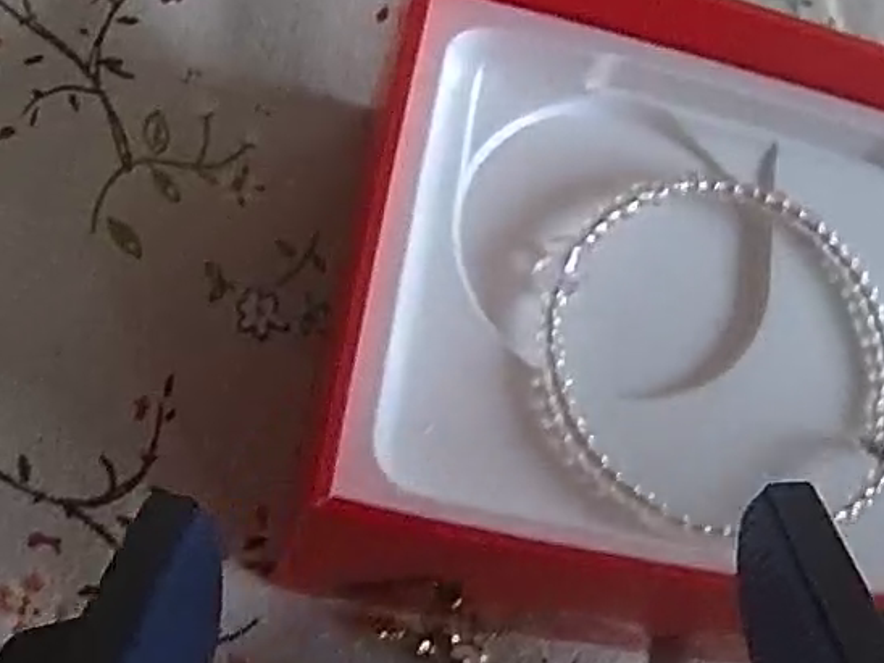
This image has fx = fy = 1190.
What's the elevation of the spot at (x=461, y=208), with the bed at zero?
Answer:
3.1 cm
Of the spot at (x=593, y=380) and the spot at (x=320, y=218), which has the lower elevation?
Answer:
the spot at (x=320, y=218)
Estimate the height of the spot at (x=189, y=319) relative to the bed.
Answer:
0.0 cm
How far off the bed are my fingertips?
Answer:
5.8 cm
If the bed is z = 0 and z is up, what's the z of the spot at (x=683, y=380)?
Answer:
3.2 cm
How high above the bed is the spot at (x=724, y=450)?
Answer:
3.4 cm
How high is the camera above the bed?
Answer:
18.1 cm
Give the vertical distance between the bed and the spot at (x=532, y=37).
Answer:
4.0 cm
